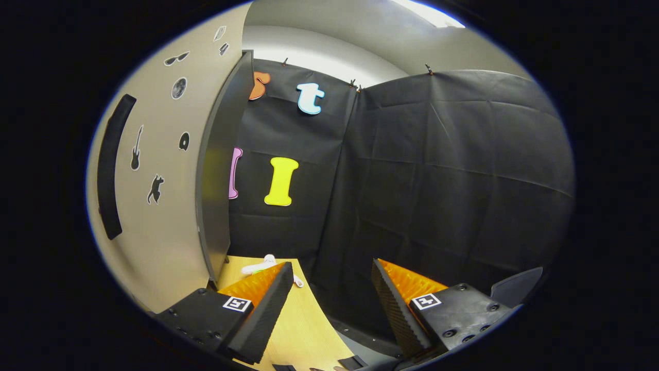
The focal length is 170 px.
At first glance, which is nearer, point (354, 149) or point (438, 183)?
point (438, 183)

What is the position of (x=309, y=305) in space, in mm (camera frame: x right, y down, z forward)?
(-76, 486, 471)

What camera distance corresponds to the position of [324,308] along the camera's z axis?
0.869 m

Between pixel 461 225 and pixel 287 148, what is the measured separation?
0.827 metres

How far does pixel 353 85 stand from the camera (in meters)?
0.849

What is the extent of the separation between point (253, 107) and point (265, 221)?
25.51 inches

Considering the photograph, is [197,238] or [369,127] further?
[369,127]

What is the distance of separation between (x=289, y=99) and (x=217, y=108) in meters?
0.573

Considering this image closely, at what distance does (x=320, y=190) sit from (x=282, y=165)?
0.836 feet

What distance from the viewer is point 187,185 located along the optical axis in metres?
0.224

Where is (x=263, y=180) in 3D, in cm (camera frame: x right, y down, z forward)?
(-31.7, -4.9, 74.1)

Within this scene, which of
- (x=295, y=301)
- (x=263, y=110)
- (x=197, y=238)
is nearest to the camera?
(x=197, y=238)

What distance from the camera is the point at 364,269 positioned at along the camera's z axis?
703 mm

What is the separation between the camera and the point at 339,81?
2.667ft

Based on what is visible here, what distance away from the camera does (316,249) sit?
37.38 inches

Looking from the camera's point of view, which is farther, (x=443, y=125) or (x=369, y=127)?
(x=369, y=127)

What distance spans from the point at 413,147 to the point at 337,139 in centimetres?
42.2

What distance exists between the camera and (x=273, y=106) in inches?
27.03

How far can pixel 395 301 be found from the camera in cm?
7.1

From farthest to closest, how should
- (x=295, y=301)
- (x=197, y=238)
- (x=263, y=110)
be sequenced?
(x=263, y=110) > (x=295, y=301) > (x=197, y=238)

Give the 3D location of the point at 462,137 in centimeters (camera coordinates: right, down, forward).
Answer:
(49.6, -22.3, 44.7)

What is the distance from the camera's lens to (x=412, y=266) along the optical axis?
1.757ft

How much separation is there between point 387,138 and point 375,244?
1.806 feet
